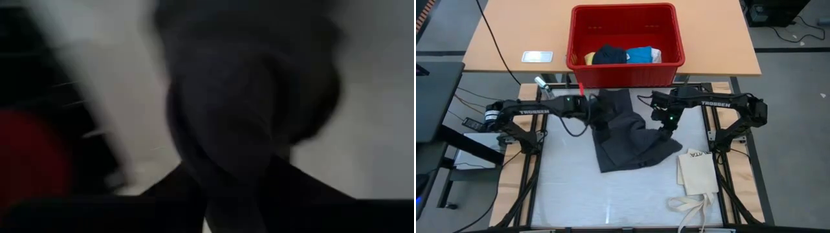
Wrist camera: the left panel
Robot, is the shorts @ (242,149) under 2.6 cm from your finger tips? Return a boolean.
False
